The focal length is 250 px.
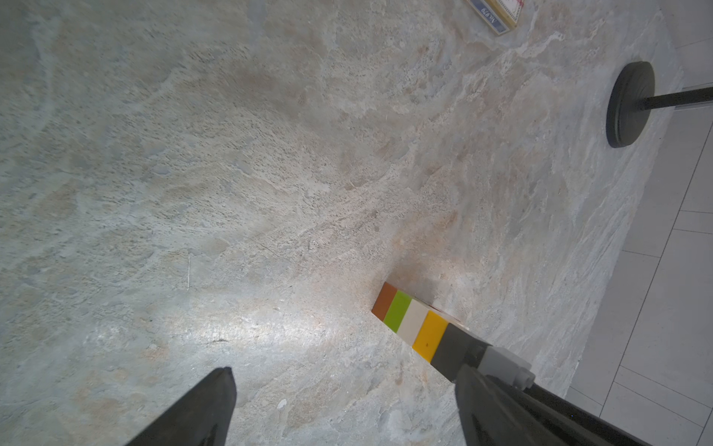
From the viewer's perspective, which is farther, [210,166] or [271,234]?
[271,234]

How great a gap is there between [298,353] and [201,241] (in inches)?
4.56

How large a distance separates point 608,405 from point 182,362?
816mm

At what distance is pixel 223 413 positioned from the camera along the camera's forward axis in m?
0.081

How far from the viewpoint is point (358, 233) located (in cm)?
21.4

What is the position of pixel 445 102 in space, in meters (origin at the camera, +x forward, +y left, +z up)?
(0.235, -0.080, 0.102)

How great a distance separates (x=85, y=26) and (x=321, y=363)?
24.9 centimetres

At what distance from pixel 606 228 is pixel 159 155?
675mm

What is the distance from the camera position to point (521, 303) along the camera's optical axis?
0.382 meters

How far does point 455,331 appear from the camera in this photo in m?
0.181

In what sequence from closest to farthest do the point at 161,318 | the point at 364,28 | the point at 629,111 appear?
the point at 161,318
the point at 364,28
the point at 629,111

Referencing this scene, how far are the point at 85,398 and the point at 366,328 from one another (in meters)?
0.199

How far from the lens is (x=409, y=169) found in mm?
229

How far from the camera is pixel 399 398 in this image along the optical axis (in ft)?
0.922

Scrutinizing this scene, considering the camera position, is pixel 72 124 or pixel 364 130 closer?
pixel 72 124

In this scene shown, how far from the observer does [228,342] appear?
17.5 centimetres

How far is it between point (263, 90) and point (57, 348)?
0.596ft

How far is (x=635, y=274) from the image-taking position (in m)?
0.563

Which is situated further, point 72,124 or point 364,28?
point 364,28

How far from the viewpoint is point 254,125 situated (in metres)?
0.160

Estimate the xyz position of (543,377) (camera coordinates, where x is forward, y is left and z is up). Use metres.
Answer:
(0.483, -0.358, -0.277)

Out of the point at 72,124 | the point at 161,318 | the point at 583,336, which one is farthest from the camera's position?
the point at 583,336

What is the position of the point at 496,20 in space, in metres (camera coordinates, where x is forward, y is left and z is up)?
(0.238, -0.124, 0.169)
